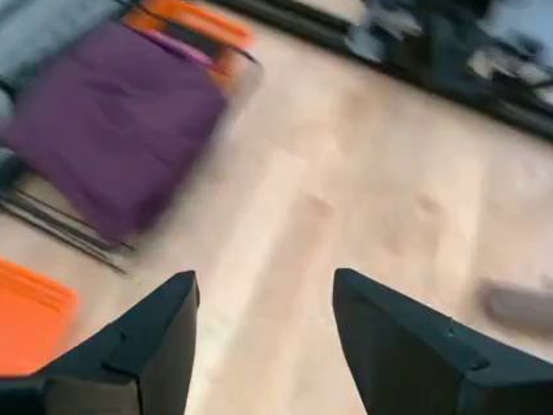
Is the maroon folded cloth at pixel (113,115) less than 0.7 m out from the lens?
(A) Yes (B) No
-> (A) Yes
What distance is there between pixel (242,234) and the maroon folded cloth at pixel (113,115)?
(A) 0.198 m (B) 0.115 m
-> (A) 0.198 m
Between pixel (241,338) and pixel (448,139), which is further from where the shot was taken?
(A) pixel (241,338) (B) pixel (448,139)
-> (B) pixel (448,139)
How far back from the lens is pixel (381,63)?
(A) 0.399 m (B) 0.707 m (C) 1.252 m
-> (B) 0.707 m
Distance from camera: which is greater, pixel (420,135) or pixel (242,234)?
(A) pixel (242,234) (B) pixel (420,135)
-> (B) pixel (420,135)
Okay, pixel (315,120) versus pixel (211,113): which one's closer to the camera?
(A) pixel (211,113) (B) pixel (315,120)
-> (A) pixel (211,113)
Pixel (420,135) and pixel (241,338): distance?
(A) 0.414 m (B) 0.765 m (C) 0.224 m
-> (A) 0.414 m
